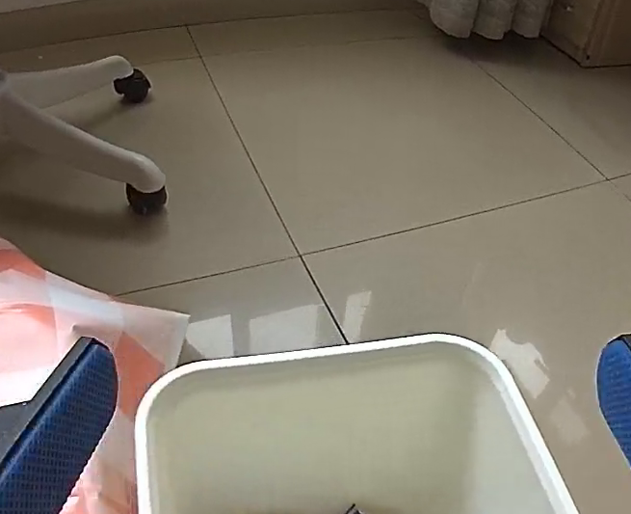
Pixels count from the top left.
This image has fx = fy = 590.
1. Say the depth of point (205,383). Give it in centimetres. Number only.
34.7
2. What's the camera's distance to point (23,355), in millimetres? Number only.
340
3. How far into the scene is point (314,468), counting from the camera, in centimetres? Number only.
42.6
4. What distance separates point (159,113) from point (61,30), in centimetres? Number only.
41.4
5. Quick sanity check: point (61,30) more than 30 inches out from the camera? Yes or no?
yes
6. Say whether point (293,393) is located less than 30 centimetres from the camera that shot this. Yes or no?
no
